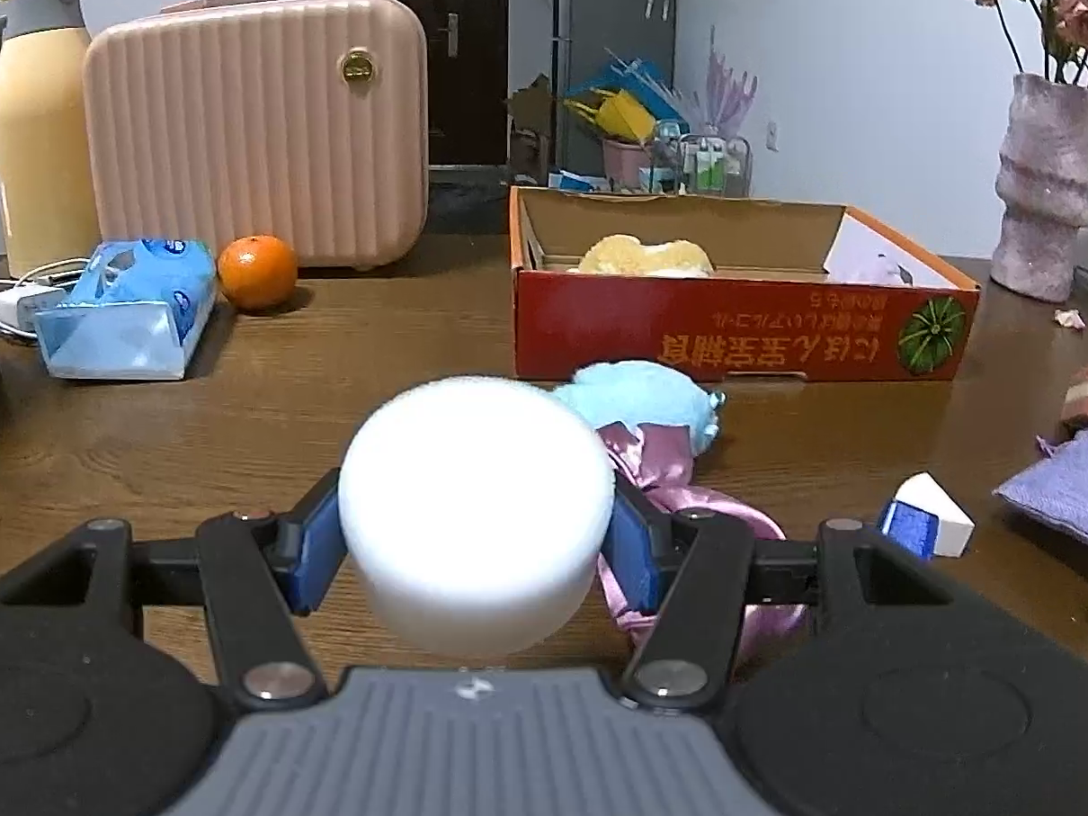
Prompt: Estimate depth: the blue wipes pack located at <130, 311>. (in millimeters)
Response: About 379 mm.

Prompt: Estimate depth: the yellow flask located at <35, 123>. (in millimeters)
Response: About 518 mm.

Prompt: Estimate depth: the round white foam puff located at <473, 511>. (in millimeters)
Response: About 120 mm.

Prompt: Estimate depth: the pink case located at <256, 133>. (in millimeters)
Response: About 519 mm.

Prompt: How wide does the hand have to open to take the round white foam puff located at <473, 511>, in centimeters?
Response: Close to 5.1 cm.

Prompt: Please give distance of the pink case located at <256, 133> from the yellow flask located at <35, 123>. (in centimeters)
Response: 23.9 cm

